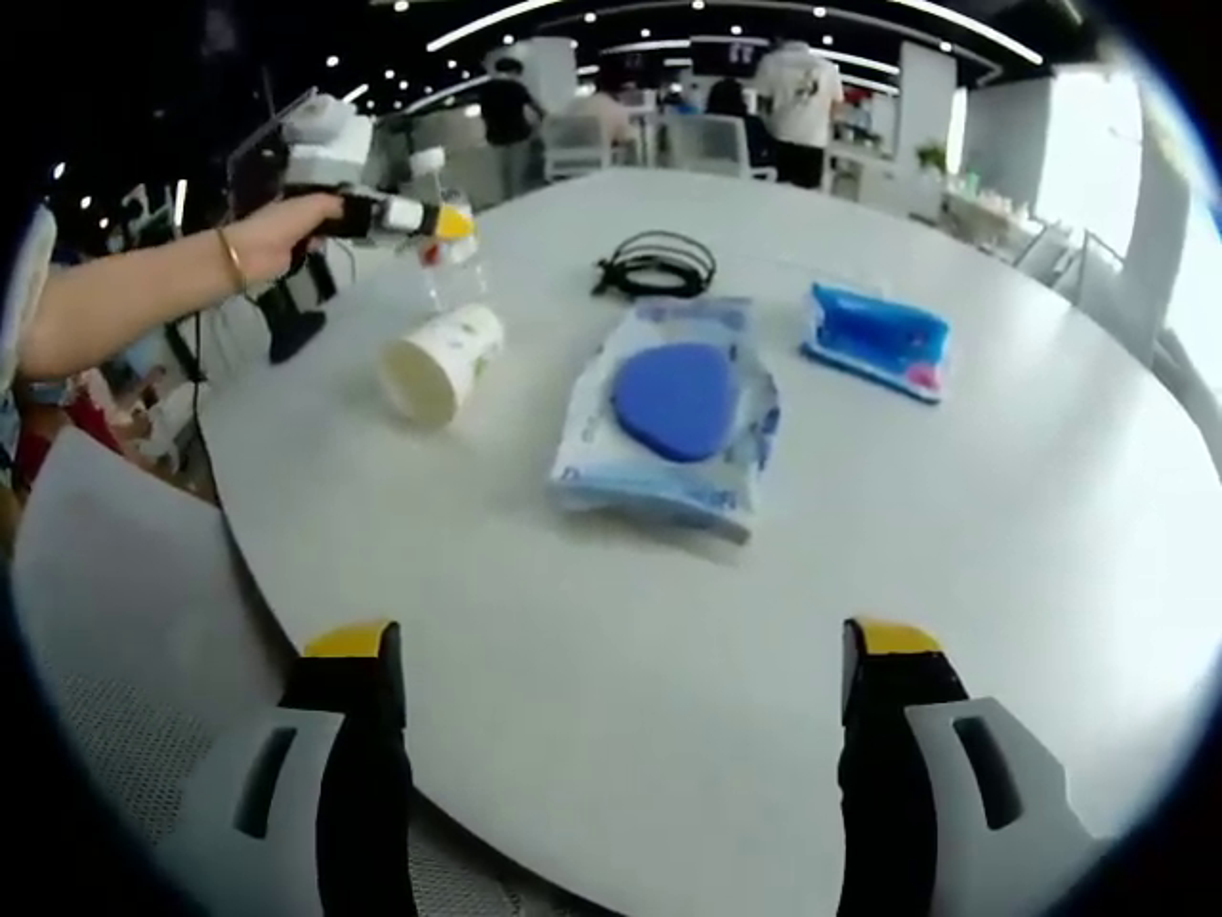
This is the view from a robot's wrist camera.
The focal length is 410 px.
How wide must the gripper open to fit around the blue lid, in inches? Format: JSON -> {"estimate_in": 3.1}
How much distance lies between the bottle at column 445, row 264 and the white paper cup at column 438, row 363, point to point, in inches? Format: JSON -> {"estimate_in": 6.4}
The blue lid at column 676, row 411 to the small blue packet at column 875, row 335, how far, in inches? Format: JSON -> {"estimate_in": 7.7}
